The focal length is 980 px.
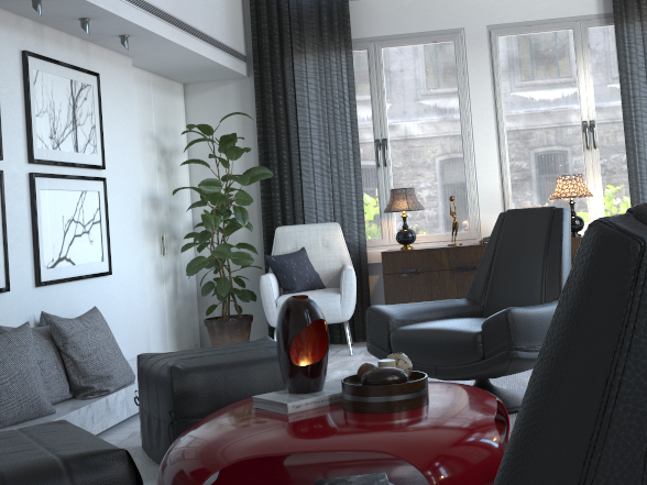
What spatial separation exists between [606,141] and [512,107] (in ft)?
2.22

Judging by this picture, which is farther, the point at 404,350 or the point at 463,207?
the point at 463,207

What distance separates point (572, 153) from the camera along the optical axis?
6472 millimetres

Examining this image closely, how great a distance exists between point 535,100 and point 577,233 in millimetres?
1012

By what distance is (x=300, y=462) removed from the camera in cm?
330

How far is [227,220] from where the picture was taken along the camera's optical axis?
21.0 feet

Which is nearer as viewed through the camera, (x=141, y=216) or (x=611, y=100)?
(x=141, y=216)

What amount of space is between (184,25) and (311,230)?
163cm

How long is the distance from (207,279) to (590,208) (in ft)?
8.88

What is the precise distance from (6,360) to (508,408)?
6.46 feet

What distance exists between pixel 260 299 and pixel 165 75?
168 cm

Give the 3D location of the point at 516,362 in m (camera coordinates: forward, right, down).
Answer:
(3.67, 0.73, 0.45)

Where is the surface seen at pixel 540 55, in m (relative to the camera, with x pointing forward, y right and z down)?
(6.49, 1.48, -1.27)

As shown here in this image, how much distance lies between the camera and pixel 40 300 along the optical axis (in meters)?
4.62

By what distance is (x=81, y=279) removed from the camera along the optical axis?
5042 millimetres

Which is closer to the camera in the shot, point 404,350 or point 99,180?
point 404,350

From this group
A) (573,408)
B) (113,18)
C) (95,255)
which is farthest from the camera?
(95,255)

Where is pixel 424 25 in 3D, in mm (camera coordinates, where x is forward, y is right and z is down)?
(6622, 693, -1497)

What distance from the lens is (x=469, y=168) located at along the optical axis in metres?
6.59

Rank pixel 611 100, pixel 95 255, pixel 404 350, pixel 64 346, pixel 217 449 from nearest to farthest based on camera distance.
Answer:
1. pixel 217 449
2. pixel 404 350
3. pixel 64 346
4. pixel 95 255
5. pixel 611 100

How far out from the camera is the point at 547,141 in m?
6.50

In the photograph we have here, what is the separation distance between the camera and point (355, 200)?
6654 millimetres

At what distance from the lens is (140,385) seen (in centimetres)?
382
